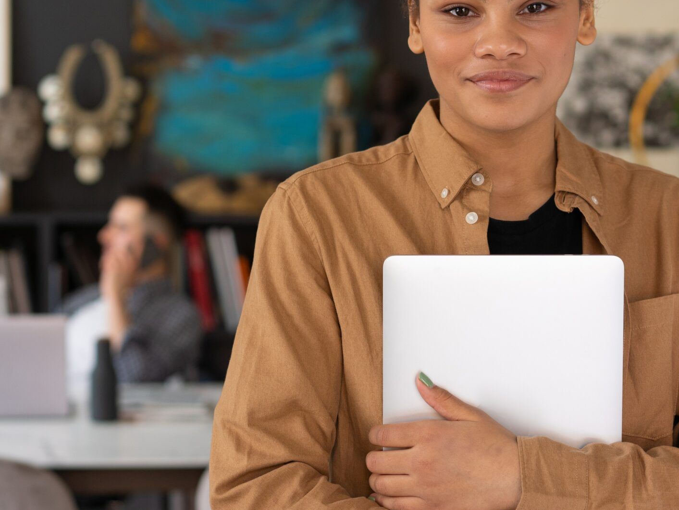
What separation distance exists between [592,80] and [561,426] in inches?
139

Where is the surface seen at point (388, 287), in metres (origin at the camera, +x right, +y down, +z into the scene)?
(0.05, 0.03, 1.09)

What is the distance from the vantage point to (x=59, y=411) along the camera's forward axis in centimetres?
303

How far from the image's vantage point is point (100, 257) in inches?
171

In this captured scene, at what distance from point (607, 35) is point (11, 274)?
8.62ft

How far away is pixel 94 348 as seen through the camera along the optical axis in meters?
3.56

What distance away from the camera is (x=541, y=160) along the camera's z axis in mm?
1259

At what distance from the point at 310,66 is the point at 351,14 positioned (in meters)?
0.27

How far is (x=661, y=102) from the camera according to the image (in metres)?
4.42

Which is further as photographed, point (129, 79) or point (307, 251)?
point (129, 79)

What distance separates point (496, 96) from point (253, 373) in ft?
1.28

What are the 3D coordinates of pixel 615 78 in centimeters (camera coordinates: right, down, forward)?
(114, -73, 442)

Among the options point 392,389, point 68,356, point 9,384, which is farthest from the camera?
point 68,356

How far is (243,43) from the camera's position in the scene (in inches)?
172

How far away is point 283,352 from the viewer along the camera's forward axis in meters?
1.07

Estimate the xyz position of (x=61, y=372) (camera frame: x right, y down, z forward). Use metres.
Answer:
(-0.80, 0.34, 3.02)

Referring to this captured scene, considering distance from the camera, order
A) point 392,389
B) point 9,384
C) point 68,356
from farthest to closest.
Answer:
point 68,356
point 9,384
point 392,389

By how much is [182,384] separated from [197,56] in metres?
1.44

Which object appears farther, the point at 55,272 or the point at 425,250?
the point at 55,272

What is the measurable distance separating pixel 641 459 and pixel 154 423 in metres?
2.09

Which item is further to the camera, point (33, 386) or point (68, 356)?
point (68, 356)

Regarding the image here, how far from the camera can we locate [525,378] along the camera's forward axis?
3.63 ft

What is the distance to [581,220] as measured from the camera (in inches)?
49.5
